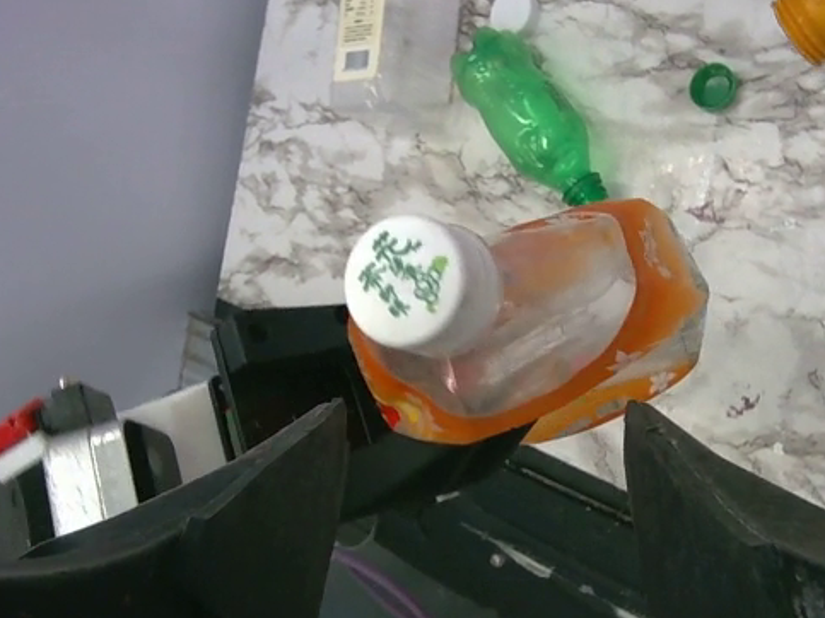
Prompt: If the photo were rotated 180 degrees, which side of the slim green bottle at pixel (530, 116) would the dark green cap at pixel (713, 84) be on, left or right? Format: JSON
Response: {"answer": "left"}

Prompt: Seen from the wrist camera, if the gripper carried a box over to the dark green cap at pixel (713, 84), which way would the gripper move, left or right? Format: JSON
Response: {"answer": "right"}

